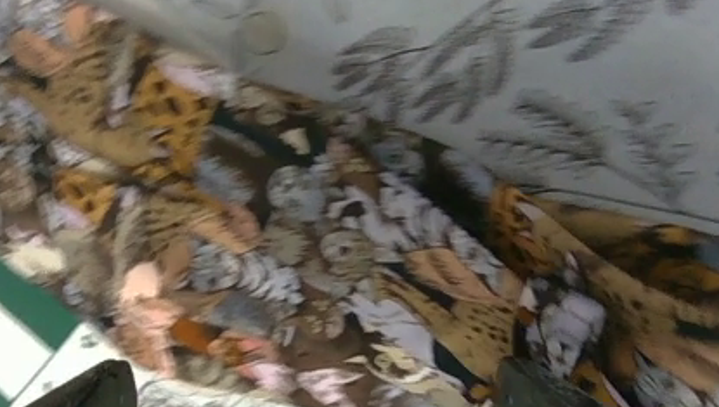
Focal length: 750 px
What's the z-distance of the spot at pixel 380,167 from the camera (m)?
0.157 meters.
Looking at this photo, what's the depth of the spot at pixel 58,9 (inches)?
6.6 inches.
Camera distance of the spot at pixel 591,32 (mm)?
141 millimeters.
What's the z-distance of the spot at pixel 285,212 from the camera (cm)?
16.3 centimeters.
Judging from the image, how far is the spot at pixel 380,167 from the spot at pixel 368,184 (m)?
0.004 meters.
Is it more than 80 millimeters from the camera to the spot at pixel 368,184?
Yes.
